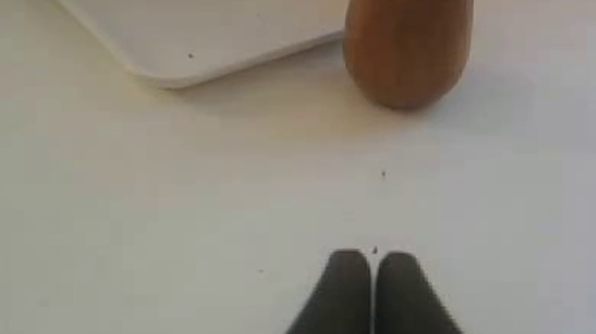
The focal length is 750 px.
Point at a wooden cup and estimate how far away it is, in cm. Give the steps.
Location: (408, 16)
Opposite edges: (348, 22), (469, 36)
Size in the image = √((469 − 348)² + (36 − 22)²) = 122 px
Physical size ≈ 6.8 cm
Depth = focal length × physical size ÷ size in the image = 750 × 6.8 ÷ 122 = 41.8 cm
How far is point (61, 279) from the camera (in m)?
0.318
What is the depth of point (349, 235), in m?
0.354
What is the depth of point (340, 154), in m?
0.405
